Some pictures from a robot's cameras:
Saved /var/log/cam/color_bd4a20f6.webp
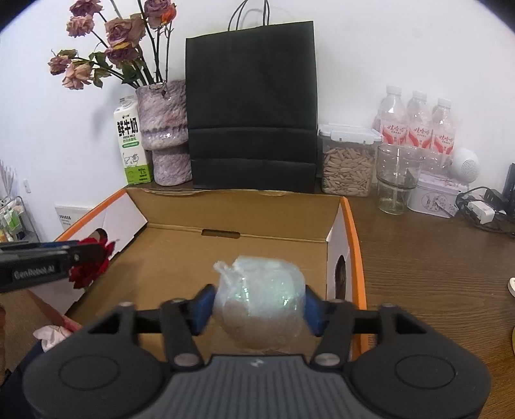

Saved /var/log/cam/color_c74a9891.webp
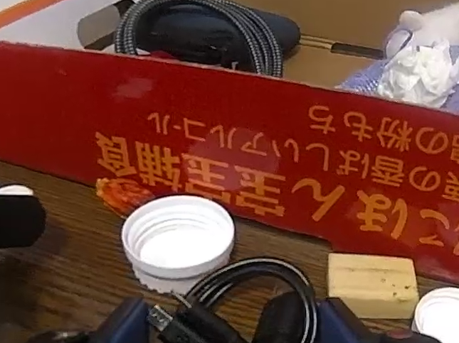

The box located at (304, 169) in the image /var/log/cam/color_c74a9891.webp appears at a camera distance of 18.6 cm.
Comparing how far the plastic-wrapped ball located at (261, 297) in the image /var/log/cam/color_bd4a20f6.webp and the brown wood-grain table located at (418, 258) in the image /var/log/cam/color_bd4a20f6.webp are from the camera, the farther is the brown wood-grain table.
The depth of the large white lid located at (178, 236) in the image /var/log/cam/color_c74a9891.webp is 19.7 cm.
